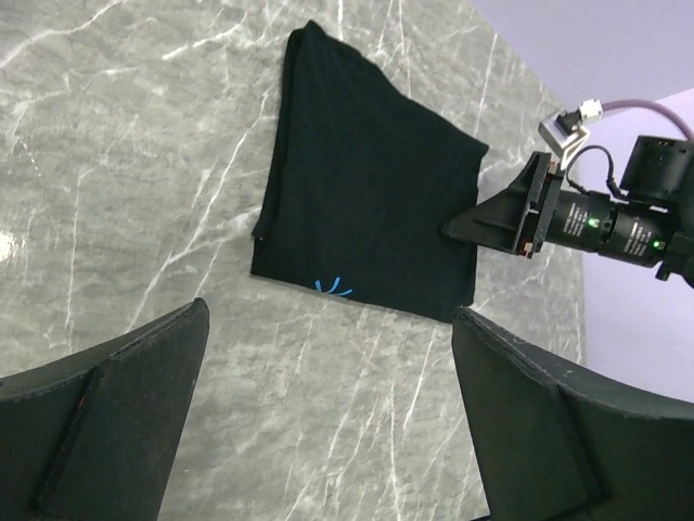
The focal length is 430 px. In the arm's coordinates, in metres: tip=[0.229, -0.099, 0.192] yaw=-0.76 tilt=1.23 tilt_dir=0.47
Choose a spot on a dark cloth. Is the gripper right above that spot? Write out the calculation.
Dark cloth: at (372, 170)
Going straight down, the gripper lands at: (151, 329)
Gap right in the picture ≈ 0.195 m
Gap up in the picture ≈ 0.169 m
Picture right, in the arm's axes = (cos(yaw), sin(yaw)) = (cos(-0.76), sin(-0.76)) = (0.725, -0.689)
Picture up, in the arm's axes = (-sin(yaw), cos(yaw)) = (0.689, 0.725)
Move = gap right × picture right + gap up × picture up = 0.195 × (0.725, -0.689) + 0.169 × (0.689, 0.725) = (0.258, -0.012) m
New position = tip + move = (0.229, -0.099) + (0.258, -0.012) = (0.487, -0.111) m
Distance to move = √(0.258² + (-0.012)²) = 0.258 m
Lined up (within 0.02 m)? 0.258 ≥ 0.02, so no
